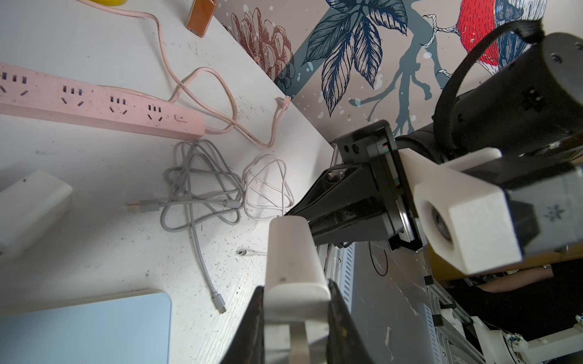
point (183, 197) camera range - 31 cm
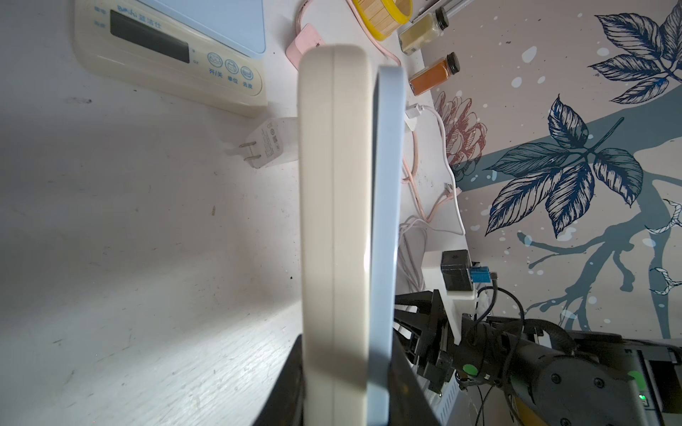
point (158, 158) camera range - 19 cm
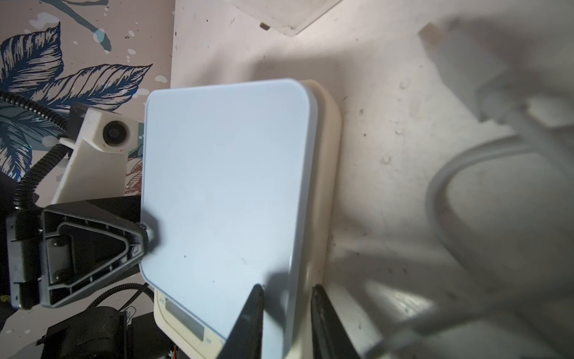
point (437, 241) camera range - 7 cm
